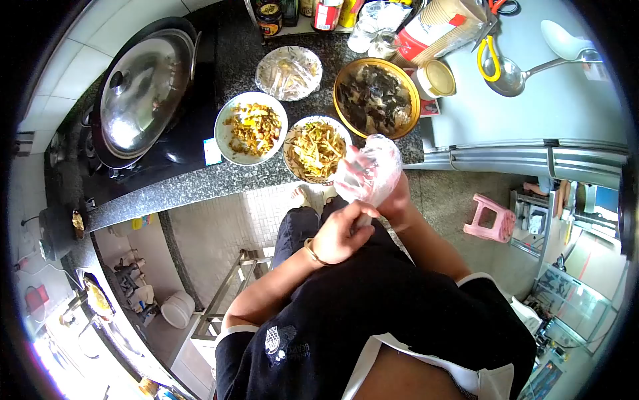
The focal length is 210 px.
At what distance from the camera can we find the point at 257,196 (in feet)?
4.097

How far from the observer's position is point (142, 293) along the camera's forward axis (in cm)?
85.1

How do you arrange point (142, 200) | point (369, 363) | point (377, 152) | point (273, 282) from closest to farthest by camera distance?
1. point (369, 363)
2. point (273, 282)
3. point (377, 152)
4. point (142, 200)

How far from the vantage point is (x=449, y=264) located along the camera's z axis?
0.993 ft

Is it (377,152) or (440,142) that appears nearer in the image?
(377,152)

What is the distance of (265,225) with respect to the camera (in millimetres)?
1313

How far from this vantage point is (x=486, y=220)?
1441 millimetres

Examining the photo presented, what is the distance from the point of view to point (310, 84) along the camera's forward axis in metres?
0.428

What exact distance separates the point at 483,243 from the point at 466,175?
0.675 metres

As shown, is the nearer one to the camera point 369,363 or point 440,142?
point 369,363

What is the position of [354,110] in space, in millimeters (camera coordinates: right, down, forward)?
(68, -214, 414)

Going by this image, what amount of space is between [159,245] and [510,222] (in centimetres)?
275.3

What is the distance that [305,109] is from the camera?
47.0 cm

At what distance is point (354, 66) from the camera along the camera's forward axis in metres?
0.391

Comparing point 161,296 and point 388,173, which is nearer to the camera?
point 388,173

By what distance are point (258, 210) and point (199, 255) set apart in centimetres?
58.0

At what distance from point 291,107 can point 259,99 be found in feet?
0.278

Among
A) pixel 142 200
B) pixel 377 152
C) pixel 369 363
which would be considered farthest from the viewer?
pixel 142 200

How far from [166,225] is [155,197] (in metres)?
0.910

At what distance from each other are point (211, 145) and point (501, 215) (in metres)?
1.899

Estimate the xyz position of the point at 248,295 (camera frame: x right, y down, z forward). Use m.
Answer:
(-0.126, 0.149, 0.310)

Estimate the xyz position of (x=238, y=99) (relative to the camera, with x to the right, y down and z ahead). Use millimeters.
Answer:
(-211, -269, 427)

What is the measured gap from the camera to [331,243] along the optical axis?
307mm
